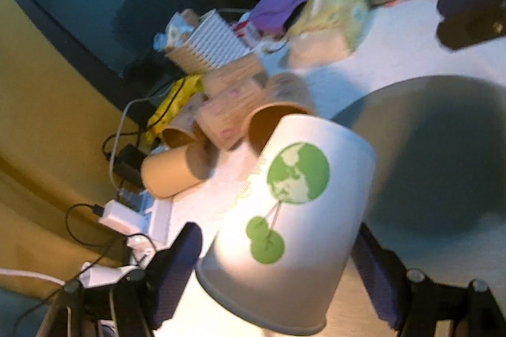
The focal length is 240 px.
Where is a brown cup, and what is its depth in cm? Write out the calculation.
Position in the image: (168, 172)
Endpoints: (170, 149), (182, 191)
Size in the image = sqrt((182 - 170)^2 + (191 - 149)^2) = 44 px
Physical size ≈ 5.7 cm
Depth = focal length * physical size / size in the image = 240 * 5.7 / 44 = 31.1 cm
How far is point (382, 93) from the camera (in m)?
0.22
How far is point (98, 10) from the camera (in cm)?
35.9
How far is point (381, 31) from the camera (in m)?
0.27
